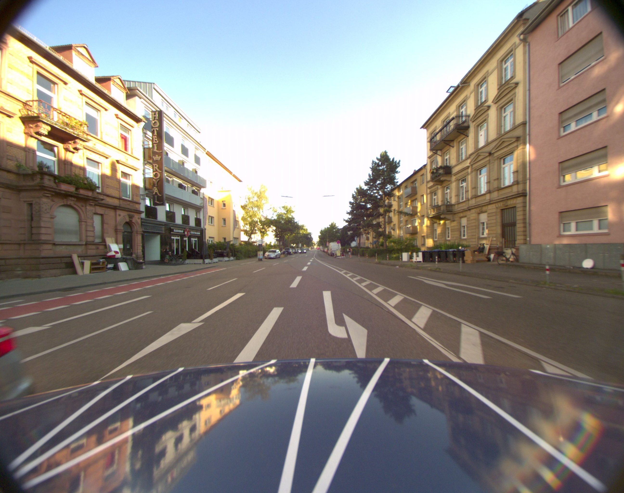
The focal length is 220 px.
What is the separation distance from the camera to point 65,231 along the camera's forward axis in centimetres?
1301

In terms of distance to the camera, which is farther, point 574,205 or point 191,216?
point 191,216

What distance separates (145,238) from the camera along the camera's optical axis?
852 inches

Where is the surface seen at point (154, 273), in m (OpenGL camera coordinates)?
(-11.07, -1.70, -15.33)

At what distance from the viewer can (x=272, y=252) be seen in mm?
35271

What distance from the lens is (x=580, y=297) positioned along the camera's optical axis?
23.4ft

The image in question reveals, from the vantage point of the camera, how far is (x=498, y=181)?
55.0ft

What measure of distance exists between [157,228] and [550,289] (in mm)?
27709

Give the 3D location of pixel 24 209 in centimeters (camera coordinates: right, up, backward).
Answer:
(-1542, 212, -1170)

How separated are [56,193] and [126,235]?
6.73 meters

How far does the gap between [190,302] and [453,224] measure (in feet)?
81.2

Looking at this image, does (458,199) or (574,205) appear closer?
(574,205)

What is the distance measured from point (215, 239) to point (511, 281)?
3388 centimetres

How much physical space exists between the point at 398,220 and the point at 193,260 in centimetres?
3219

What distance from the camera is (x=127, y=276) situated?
13845 millimetres

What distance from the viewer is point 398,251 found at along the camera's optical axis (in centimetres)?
2644

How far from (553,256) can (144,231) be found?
97.5ft

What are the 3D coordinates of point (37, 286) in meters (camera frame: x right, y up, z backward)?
(-13.13, -1.77, -10.44)

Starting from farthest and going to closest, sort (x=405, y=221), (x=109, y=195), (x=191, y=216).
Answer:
(x=405, y=221) → (x=191, y=216) → (x=109, y=195)

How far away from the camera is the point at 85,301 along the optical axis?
7.86 m

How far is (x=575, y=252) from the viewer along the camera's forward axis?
36.7 ft

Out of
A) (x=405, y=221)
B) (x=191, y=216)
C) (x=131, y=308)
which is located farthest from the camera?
(x=405, y=221)

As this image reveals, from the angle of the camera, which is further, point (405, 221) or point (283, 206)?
point (283, 206)
